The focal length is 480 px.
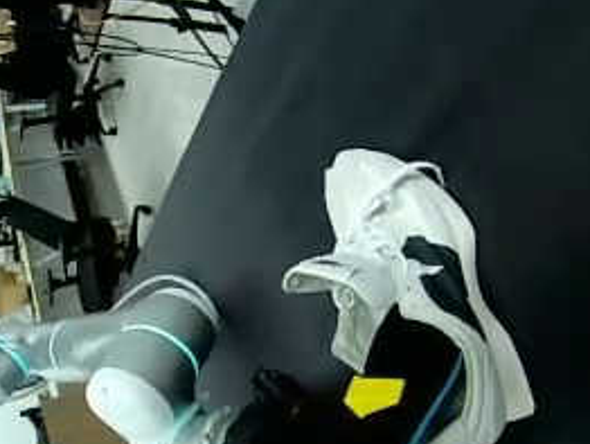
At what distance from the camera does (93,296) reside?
2.44 m

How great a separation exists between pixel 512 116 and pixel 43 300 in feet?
10.30

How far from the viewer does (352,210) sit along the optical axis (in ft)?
1.38

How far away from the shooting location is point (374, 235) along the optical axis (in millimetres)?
392

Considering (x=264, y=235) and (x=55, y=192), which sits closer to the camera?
(x=264, y=235)

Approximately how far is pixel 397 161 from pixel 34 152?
4516 mm

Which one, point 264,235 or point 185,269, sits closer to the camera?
point 264,235

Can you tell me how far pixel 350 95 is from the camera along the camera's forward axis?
0.49m

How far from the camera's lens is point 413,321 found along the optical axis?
1.146 ft

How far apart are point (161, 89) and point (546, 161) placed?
2611 mm

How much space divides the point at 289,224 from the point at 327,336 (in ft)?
0.47

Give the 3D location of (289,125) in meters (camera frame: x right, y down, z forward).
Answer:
(-0.003, -0.118, 0.574)

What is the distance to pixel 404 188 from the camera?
15.80 inches

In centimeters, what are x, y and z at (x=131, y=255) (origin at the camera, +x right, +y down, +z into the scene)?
(-99.0, 19.2, 278.2)

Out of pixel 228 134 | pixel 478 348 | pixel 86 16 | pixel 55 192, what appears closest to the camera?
pixel 478 348

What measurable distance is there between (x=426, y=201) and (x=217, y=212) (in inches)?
15.69

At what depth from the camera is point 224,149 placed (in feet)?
2.28

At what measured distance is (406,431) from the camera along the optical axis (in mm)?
293

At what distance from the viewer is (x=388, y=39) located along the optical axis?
44.5cm

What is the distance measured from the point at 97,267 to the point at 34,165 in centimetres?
226.9

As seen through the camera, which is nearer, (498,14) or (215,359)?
(498,14)

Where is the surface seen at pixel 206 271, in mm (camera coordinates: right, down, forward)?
(-145, 81, 766)

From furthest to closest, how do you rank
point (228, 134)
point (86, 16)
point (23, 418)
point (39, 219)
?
point (23, 418)
point (39, 219)
point (86, 16)
point (228, 134)
